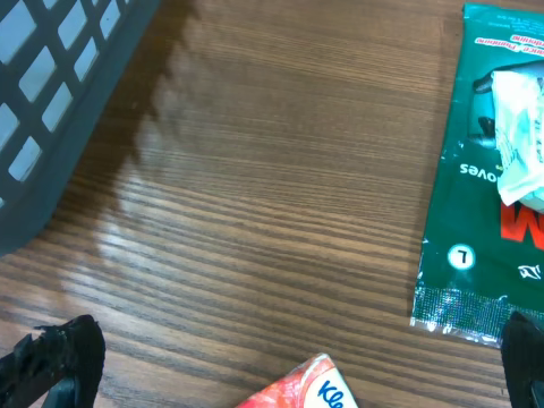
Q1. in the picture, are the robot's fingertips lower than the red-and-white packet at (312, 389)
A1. No.

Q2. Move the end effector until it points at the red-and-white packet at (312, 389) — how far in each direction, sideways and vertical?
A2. Right by 0 centimetres, down by 8 centimetres.

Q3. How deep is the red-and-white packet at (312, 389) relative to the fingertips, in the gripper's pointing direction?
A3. Approx. 4 centimetres.

